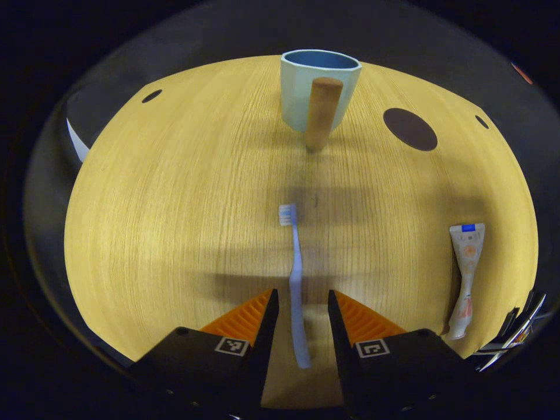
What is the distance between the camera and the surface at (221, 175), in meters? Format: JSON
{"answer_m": 0.184}
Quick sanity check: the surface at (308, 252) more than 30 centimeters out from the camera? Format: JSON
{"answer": false}
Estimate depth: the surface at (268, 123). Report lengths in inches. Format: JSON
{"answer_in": 8.0}
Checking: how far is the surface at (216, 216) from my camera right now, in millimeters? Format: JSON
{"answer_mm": 171}
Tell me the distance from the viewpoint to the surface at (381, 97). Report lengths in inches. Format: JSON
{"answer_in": 8.7}
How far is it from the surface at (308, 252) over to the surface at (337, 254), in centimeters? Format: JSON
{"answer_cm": 2.6}
